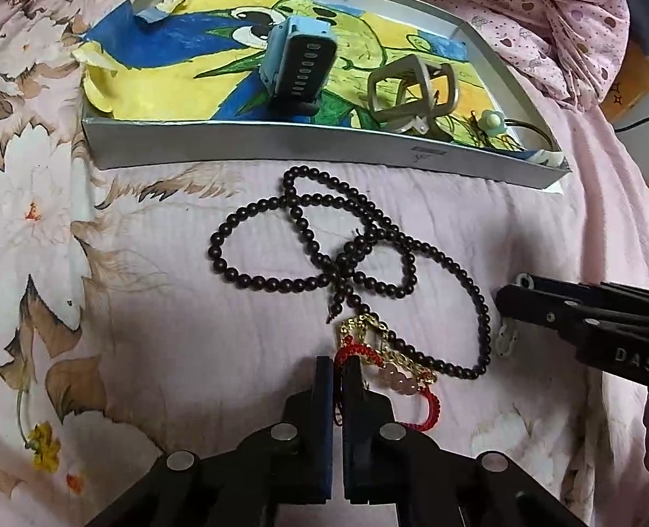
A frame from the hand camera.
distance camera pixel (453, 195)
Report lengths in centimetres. It's roughly 19.9 centimetres from the lens.
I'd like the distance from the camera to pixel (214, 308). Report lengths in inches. About 5.0 inches.
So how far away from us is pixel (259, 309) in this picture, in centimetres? It's about 13.3 centimetres away.
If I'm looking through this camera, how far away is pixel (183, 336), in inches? Estimated at 4.6 inches.
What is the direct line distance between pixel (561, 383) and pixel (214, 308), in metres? 0.209 metres or so.
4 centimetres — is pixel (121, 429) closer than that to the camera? No.
